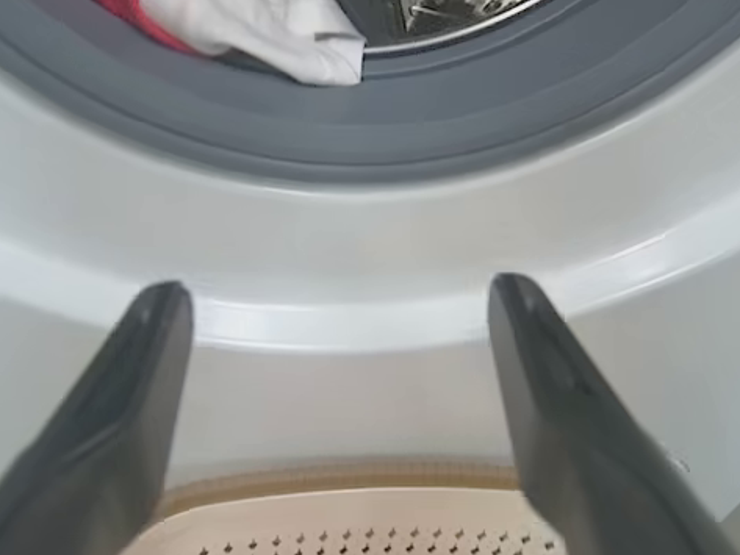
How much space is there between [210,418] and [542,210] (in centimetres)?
17.7

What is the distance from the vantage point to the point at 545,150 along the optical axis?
26.5cm

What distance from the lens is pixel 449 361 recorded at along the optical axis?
318 mm

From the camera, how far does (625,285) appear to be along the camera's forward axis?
30.2cm

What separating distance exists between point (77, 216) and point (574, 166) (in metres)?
0.178

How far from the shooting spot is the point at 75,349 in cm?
30.9

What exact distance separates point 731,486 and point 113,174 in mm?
335

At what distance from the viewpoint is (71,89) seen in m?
0.241

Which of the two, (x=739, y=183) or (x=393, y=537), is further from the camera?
(x=393, y=537)

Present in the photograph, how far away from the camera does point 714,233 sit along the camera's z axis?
28.6 cm

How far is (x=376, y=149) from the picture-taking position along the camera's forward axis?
26.5 centimetres

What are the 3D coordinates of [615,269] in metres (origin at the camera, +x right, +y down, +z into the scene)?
(0.096, -0.004, 0.299)

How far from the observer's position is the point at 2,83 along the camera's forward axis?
0.235m

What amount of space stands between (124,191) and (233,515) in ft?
0.546

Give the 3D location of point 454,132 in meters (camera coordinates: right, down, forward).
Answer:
(0.029, -0.050, 0.259)

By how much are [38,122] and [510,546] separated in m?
0.302

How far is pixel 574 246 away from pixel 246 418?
16.4cm

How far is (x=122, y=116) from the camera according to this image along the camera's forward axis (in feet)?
0.823

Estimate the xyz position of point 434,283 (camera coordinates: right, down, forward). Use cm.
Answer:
(2.6, 0.2, 30.6)
